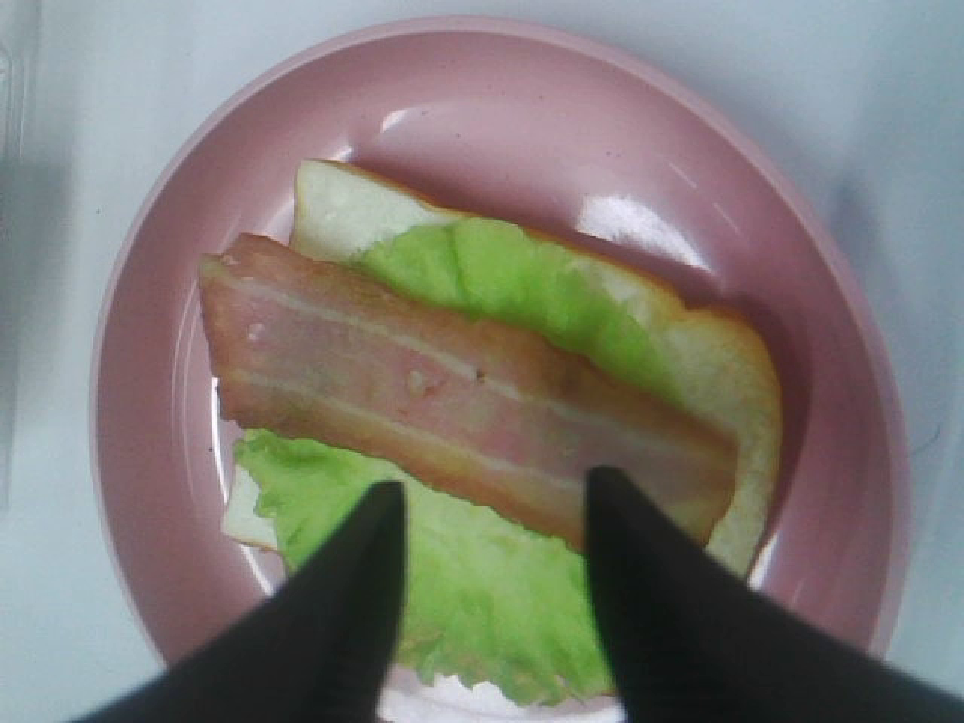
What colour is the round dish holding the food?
The dish is pink.
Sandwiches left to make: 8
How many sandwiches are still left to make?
There are 8 sandwiches left to make.
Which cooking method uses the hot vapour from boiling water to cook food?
Steaming
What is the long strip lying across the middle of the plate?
A slice of bacon
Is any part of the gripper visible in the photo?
Yes, two dark gripper fingers can be seen.
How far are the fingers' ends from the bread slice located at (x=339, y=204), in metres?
About 0.105 m
